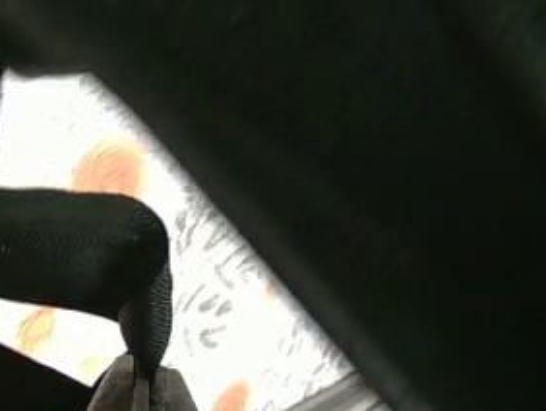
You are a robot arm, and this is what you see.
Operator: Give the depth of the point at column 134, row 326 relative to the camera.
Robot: 0.132 metres or so.
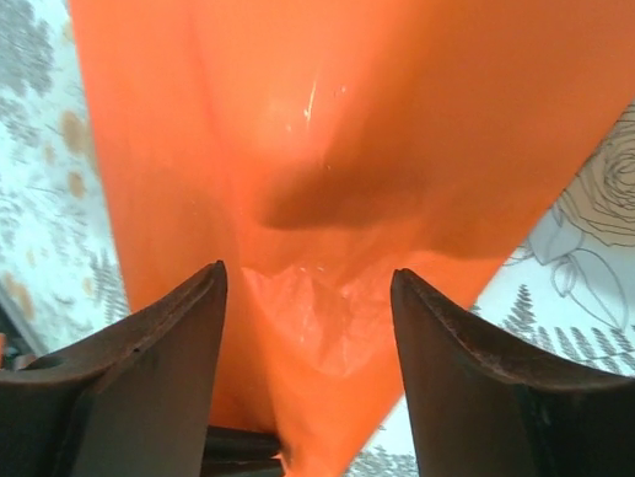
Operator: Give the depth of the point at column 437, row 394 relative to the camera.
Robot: 0.096 metres or so.
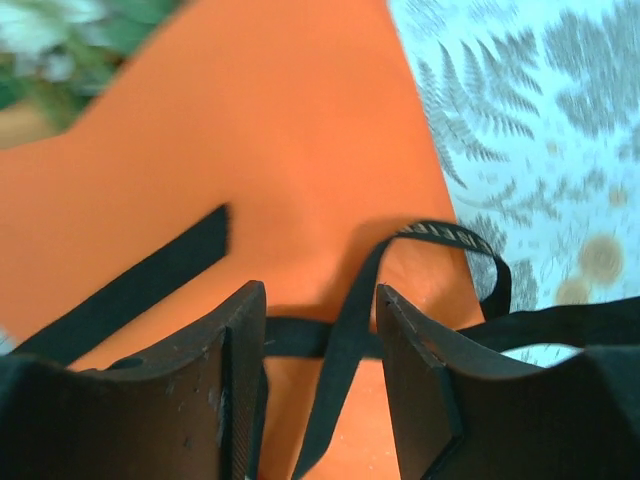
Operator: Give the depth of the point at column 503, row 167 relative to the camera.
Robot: 0.295 metres or so.
